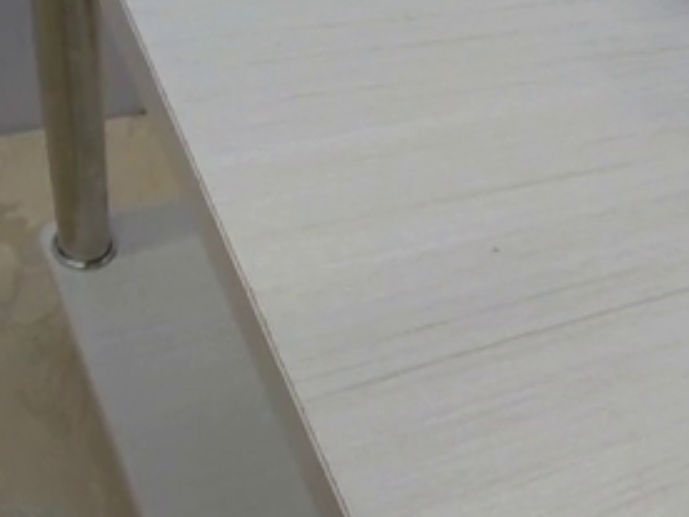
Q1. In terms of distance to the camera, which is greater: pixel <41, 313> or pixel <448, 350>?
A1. Pixel <41, 313>

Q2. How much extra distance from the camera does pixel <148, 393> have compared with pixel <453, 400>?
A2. 30.1 cm

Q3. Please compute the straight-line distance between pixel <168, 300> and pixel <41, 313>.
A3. 9.8 cm

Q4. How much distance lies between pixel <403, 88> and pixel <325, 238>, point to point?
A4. 4.8 cm

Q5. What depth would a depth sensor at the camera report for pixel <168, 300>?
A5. 51.5 cm

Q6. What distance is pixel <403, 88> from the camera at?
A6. 22.7 cm

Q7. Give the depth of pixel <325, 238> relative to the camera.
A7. 19.9 cm

